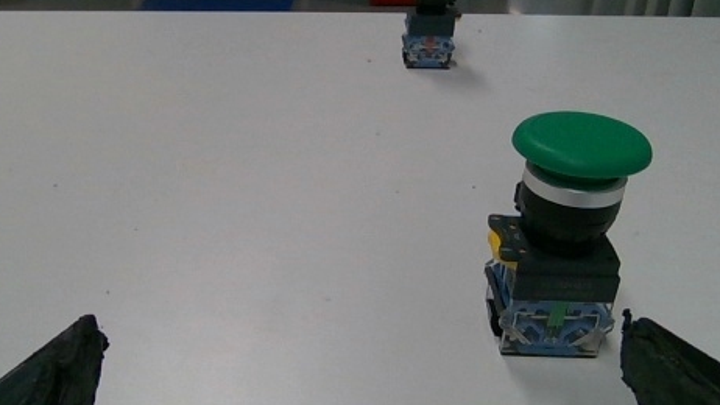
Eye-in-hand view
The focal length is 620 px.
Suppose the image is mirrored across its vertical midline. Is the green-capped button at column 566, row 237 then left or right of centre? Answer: left
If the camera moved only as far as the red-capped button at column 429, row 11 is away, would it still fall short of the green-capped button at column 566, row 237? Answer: no
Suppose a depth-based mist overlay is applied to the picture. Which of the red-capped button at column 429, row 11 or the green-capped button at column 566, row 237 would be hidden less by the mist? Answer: the green-capped button
